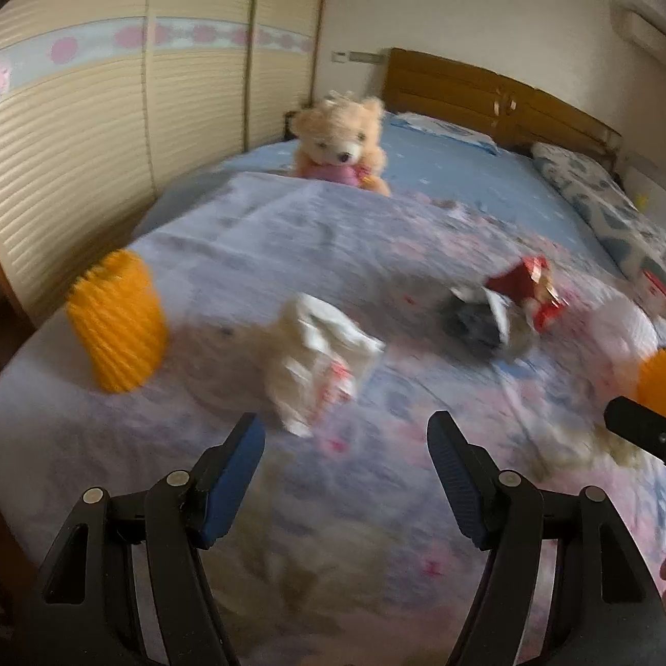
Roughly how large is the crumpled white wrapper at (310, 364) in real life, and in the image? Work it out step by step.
Actual size ≈ 6.2 cm
Endpoints: (277, 414), (345, 314)
Size in the image = √((345 - 277)² + (414 - 314)²) = 121 px
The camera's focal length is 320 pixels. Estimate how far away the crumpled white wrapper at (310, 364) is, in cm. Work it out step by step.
Distance from the camera = focal length × actual size / size in the image = 320 × 6.2 / 121 = 16.4 cm
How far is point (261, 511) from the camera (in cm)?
13.2
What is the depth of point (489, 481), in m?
0.072
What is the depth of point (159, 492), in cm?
6.5
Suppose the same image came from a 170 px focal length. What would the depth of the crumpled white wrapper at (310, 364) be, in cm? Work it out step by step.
Distance from the camera = focal length × actual size / size in the image = 170 × 6.2 / 121 = 8.7 cm
